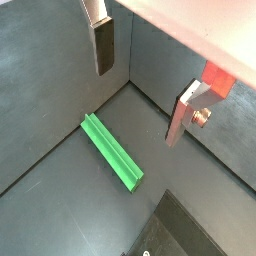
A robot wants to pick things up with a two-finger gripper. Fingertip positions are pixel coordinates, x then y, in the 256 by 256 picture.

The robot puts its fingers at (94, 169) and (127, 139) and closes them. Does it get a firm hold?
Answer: Yes

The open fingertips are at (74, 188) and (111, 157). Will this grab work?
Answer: No

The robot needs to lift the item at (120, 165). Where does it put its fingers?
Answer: [[99, 163], [120, 140]]

